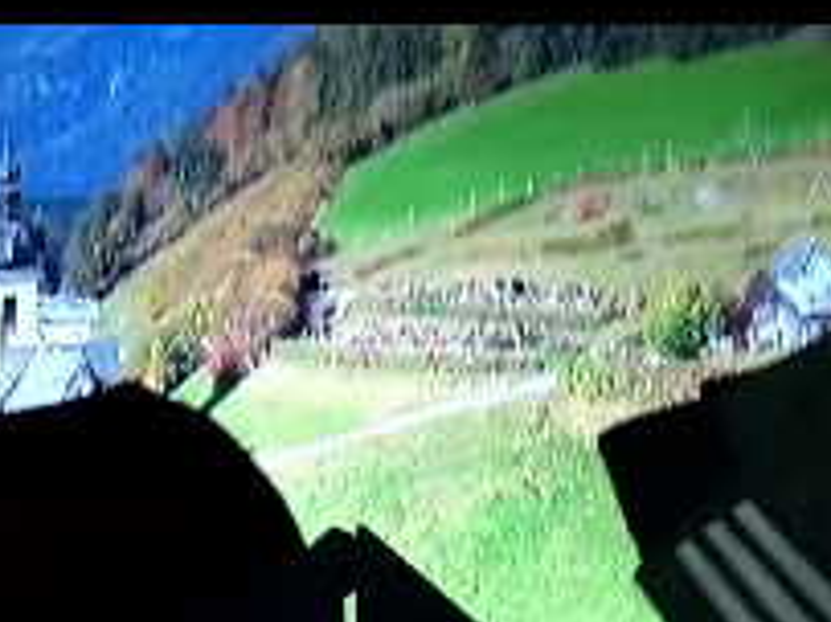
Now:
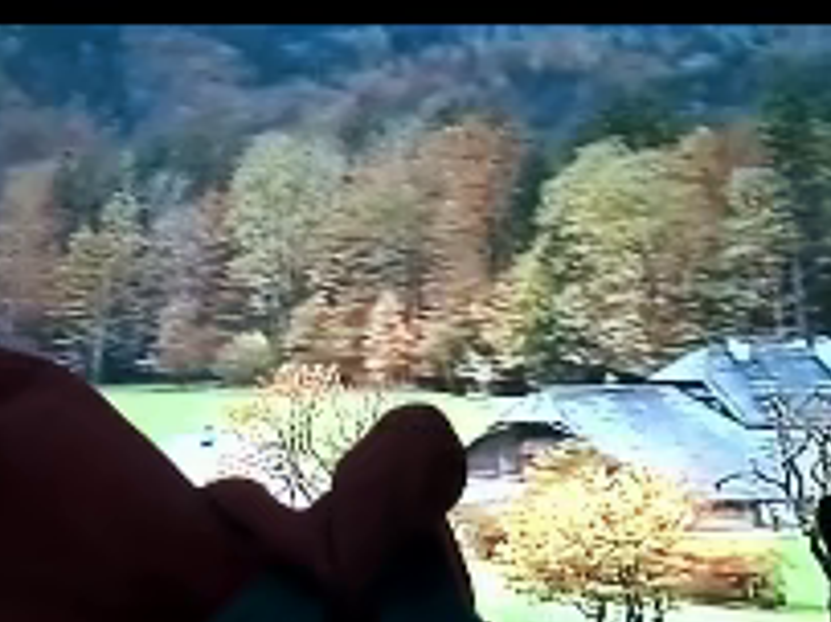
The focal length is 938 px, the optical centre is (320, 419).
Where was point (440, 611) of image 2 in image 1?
on the gripper
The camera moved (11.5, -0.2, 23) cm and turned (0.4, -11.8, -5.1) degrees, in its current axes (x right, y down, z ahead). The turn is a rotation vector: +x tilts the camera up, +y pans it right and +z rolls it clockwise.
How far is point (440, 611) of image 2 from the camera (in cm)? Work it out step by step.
In image 1: it moves with the camera, so can't triangulate
Depth ~ 15.1 cm
